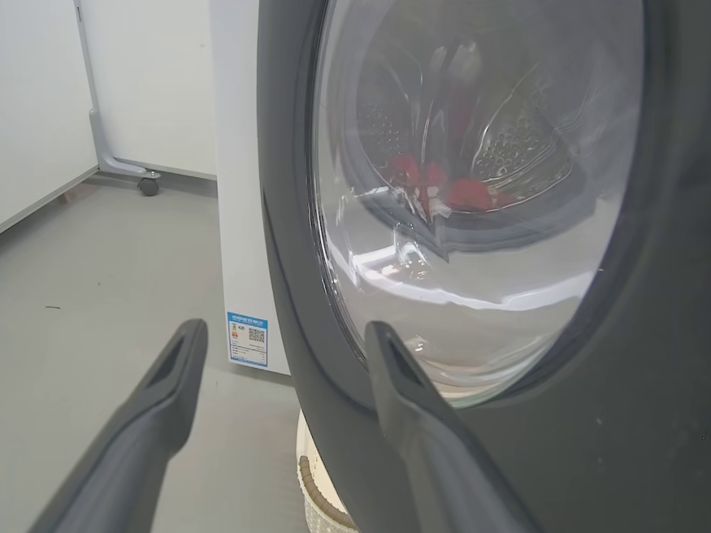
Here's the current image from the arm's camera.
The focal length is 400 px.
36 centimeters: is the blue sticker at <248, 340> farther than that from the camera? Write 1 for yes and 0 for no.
1

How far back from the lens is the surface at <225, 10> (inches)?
The camera is 13.0 inches from the surface at <225, 10>.

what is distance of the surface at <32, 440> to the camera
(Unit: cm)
46.1 centimeters.

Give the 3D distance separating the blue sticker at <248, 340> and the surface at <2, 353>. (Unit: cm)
The distance is about 41.5 centimeters.

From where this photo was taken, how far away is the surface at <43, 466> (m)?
Close to 0.438 meters.

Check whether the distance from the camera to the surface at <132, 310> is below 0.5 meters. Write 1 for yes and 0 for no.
0

